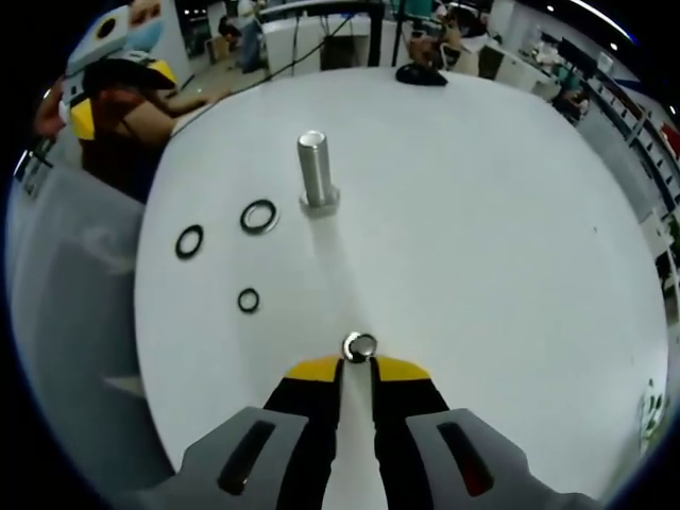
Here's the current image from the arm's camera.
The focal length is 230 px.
Distance (the small bolt located at (x=359, y=343), the spot at (x=487, y=202)) = 179 millimetres.
sensor-to-small bolt located at (x=359, y=343) distance = 132 millimetres.
farther from lens, the spot at (x=308, y=300) or the spot at (x=431, y=168) = The spot at (x=431, y=168).
3D distance between the spot at (x=268, y=250) and the spot at (x=308, y=300) = 52 millimetres.
viewer distance to the spot at (x=419, y=339) = 138 millimetres.
